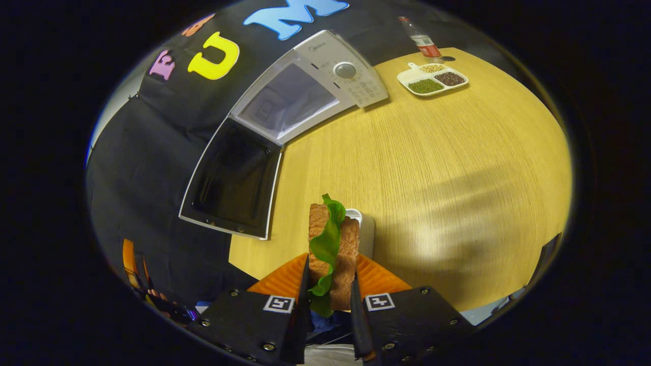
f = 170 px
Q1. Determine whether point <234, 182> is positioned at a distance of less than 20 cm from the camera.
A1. no

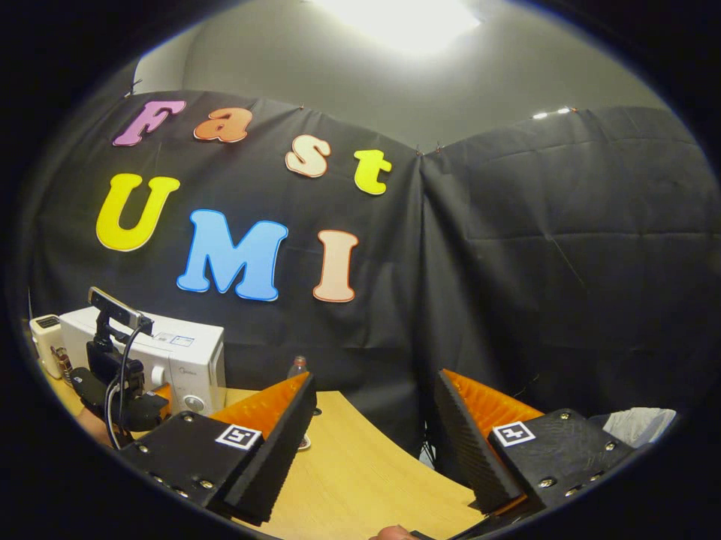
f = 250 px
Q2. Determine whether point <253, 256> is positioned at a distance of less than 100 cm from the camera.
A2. yes

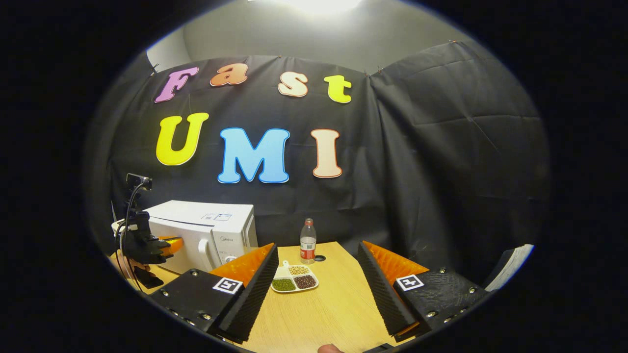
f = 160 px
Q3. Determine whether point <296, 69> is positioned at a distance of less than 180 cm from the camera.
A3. yes

